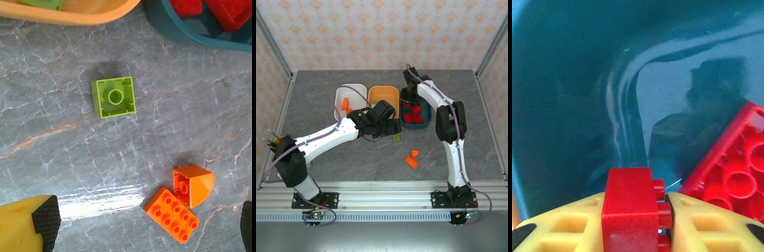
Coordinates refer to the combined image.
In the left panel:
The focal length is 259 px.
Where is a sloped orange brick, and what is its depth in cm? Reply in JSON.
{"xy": [194, 184], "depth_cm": 25.1}
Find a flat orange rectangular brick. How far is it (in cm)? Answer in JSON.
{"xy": [172, 215], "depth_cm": 26.9}
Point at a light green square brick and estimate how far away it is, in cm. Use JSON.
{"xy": [114, 96], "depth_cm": 22.0}
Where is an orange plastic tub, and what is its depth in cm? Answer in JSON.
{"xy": [104, 0], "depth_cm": 21.7}
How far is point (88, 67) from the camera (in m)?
0.227
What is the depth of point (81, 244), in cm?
24.0
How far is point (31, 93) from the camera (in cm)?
20.9
